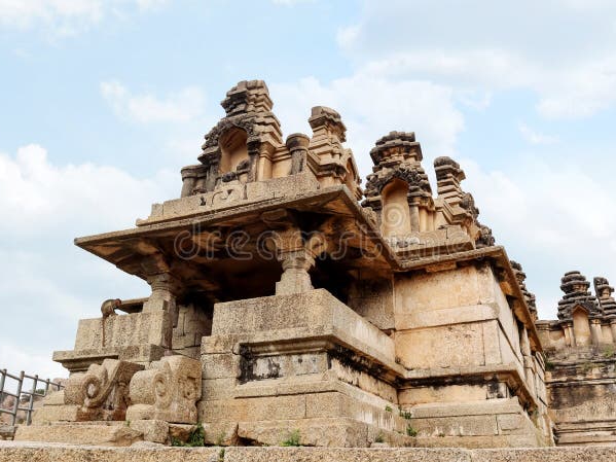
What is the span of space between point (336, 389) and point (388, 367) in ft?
6.99

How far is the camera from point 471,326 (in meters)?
9.87

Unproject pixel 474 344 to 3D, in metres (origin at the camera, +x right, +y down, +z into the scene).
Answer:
(2.78, 1.88, 9.73)

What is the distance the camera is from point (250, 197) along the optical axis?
10.2m

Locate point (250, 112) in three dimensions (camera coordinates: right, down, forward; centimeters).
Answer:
(-130, -267, 1337)

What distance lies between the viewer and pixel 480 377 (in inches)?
372

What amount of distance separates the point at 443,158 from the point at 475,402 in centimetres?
758

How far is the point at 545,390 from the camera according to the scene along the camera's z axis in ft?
62.1

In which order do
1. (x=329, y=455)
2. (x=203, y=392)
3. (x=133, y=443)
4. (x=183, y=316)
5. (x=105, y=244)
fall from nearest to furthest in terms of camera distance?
1. (x=329, y=455)
2. (x=133, y=443)
3. (x=203, y=392)
4. (x=105, y=244)
5. (x=183, y=316)

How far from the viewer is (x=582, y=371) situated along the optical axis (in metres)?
19.1

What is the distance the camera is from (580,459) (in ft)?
11.0

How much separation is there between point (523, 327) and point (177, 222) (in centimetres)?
905

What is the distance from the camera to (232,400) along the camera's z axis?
25.7 feet

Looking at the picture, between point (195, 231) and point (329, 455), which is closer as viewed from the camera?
point (329, 455)

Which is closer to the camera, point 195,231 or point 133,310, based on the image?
point 195,231

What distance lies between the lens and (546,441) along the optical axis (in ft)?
44.2

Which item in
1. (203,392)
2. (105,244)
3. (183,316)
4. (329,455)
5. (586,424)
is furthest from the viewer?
(586,424)

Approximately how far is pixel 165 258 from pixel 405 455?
7.20 metres

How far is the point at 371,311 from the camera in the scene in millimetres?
10614

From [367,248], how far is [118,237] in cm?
400

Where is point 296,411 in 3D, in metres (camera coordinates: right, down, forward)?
(-0.14, 2.24, 7.37)

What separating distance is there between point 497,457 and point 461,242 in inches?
302

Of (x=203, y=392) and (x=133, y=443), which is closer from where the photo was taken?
(x=133, y=443)
